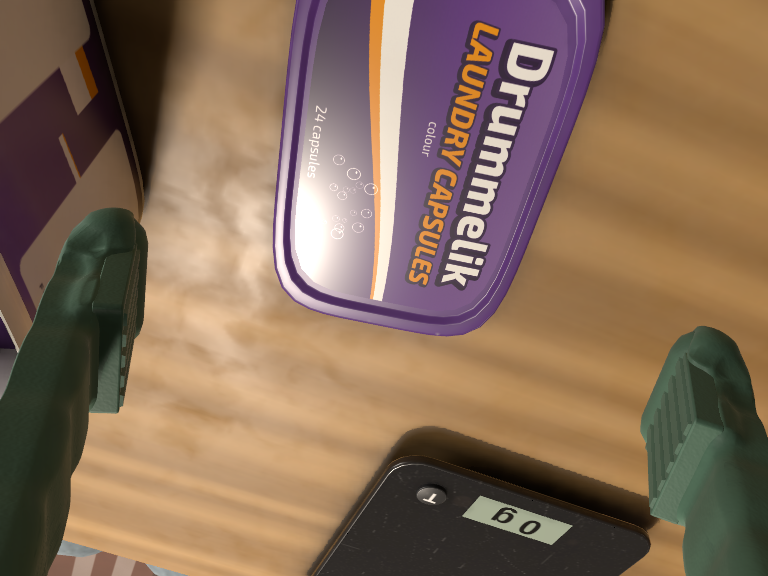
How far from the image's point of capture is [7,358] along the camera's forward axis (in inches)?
10.89

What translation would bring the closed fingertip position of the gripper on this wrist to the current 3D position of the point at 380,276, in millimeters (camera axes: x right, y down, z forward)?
(-7, -14, 151)

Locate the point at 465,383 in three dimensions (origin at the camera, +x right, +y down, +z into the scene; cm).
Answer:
(4.3, 5.0, 37.8)

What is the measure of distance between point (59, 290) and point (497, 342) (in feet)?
0.823

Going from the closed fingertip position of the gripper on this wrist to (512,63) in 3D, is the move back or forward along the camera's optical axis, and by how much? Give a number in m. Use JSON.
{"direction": "forward", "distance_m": 0.081}

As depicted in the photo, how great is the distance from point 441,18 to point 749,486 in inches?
7.28

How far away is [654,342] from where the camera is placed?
34.7cm

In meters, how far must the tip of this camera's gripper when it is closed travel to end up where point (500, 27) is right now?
0.129

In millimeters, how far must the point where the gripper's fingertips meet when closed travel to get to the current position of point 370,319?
167

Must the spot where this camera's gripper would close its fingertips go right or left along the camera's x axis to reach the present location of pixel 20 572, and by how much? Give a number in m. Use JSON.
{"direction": "left", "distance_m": 0.047}

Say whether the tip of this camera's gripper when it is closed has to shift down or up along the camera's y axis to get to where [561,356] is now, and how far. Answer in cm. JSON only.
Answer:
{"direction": "down", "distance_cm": 2.5}

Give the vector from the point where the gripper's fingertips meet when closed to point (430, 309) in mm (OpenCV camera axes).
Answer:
(17, 1, 160)

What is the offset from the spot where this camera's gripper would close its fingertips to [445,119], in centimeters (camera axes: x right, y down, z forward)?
(1.8, -7.4, 9.8)

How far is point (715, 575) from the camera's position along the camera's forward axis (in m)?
0.115

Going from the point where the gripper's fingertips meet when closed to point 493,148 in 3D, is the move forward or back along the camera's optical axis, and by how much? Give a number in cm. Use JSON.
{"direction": "forward", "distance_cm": 10.4}

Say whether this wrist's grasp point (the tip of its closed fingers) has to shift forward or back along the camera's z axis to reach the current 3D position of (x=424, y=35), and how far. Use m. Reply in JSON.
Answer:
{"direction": "forward", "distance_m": 0.078}

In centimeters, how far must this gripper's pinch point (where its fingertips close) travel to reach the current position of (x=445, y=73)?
12.4

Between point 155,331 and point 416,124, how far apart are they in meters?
0.186

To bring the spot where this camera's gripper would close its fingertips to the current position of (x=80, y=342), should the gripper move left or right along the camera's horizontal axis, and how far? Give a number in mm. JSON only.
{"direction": "left", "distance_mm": 58}

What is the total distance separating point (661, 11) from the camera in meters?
0.249
